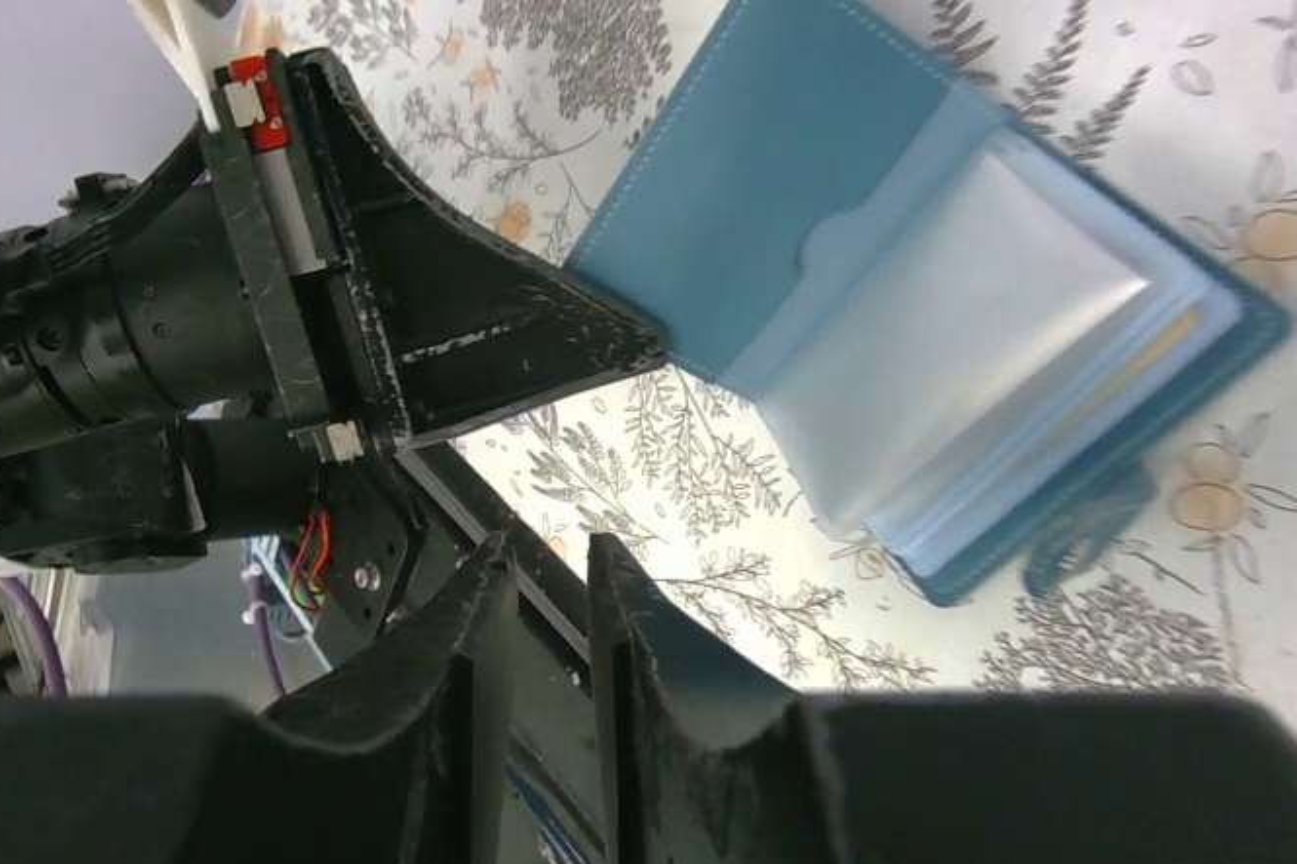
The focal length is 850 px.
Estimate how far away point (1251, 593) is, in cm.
18.6
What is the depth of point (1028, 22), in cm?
21.3
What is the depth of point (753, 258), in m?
0.233
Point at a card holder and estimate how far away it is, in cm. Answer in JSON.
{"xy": [970, 330], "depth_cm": 20.5}
